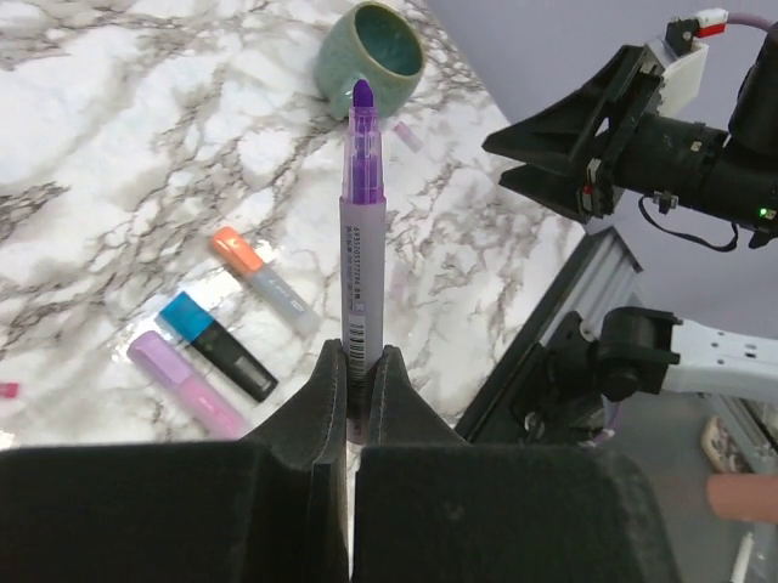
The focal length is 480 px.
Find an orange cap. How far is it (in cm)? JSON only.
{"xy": [231, 245], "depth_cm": 39.4}
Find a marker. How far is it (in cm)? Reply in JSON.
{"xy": [185, 316], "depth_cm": 35.9}
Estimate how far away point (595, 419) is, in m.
0.61
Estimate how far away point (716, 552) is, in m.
0.68
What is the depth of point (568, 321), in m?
0.64
